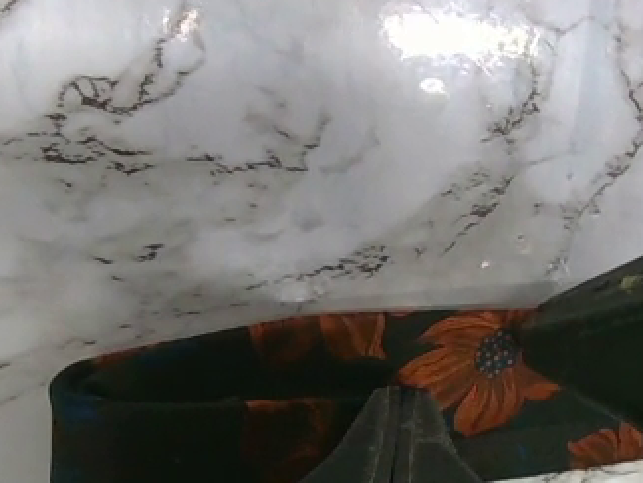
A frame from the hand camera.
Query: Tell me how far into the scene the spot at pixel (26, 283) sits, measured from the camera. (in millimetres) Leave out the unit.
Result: 142
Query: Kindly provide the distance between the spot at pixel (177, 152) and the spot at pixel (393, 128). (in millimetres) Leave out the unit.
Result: 45
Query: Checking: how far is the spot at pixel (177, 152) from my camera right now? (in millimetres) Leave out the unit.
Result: 149
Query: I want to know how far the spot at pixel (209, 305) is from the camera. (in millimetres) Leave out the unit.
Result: 155
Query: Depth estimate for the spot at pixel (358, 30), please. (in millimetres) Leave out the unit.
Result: 159
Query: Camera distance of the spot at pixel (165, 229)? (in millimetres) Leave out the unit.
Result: 150
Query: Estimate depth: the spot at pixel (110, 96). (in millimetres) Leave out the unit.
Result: 143
